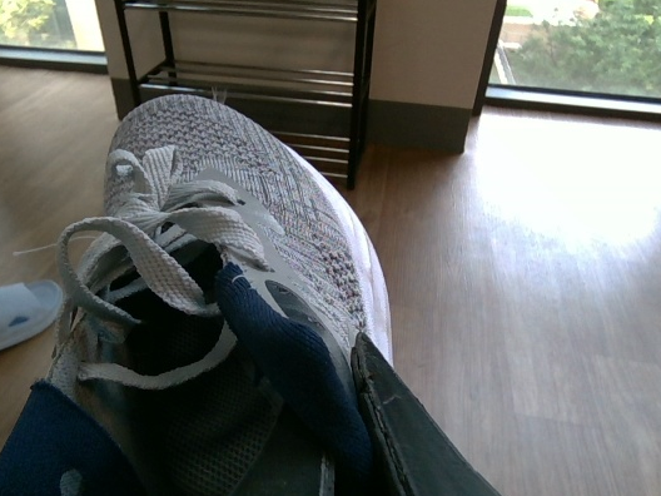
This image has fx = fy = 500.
farther from camera: the spot at [373, 208] or the spot at [553, 102]? spot at [553, 102]
From where this photo was taken, how far away is the spot at [503, 494] in cm? Number only. 58.4
Work out whether the spot at [617, 194] or the spot at [615, 423] is the more distant one. spot at [617, 194]
The spot at [615, 423] is how far from the spot at [456, 380] in cm? Number only. 20.4
What is the direct line distance between the spot at [617, 194] and the spot at [553, 102] in cm? Number only. 44.6
What is the depth value of the spot at [456, 380] in cm? Number only. 70.7
From where this photo was taken, how far away is the spot at [591, 358] in cm? Number only. 75.2
